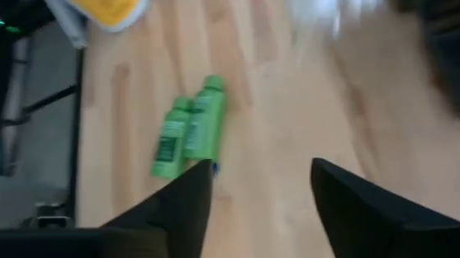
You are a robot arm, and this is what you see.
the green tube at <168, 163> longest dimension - 10 cm.
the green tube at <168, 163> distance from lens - 30 cm.
